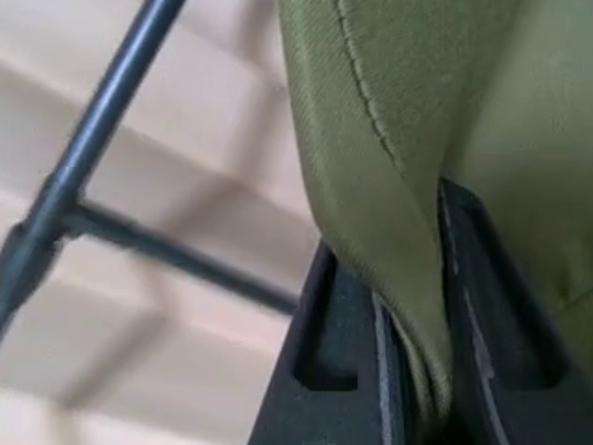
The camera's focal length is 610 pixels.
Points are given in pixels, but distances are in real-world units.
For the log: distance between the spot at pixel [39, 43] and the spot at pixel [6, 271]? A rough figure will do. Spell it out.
Twenty-six centimetres
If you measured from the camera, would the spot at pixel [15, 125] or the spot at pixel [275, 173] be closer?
The spot at pixel [15, 125]
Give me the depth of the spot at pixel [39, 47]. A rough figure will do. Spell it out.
Fifty-nine centimetres
